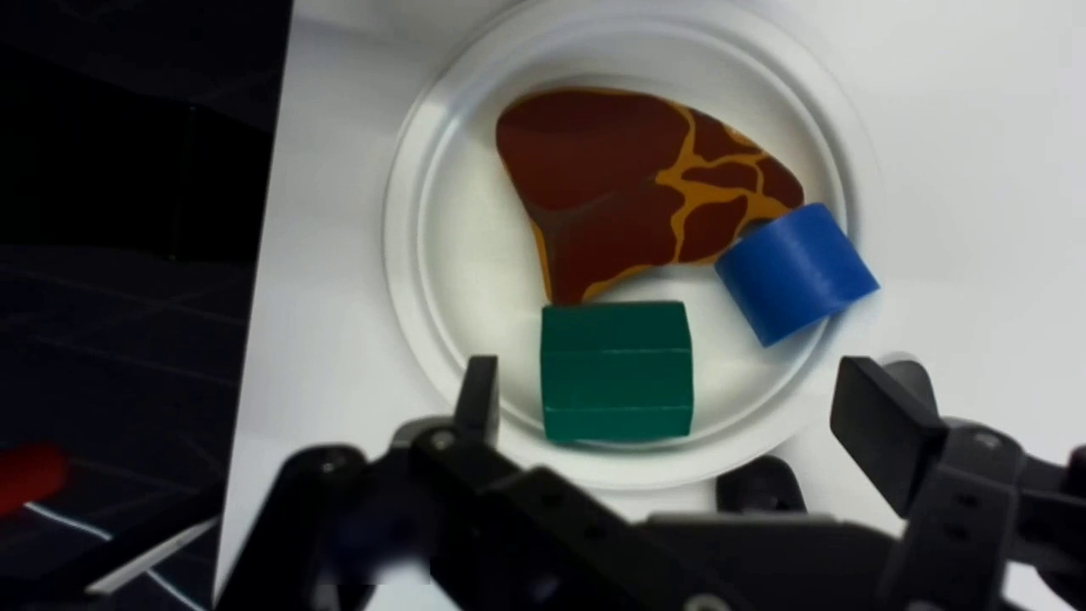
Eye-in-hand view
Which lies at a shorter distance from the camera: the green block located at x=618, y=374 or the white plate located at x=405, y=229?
The green block
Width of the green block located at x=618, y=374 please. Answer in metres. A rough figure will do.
0.04 m
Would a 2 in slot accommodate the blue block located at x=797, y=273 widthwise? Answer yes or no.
Yes
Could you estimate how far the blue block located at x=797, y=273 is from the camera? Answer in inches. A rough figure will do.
7 in
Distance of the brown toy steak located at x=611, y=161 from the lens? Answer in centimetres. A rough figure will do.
19 cm
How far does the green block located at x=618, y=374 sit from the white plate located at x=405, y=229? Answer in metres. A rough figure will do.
0.08 m
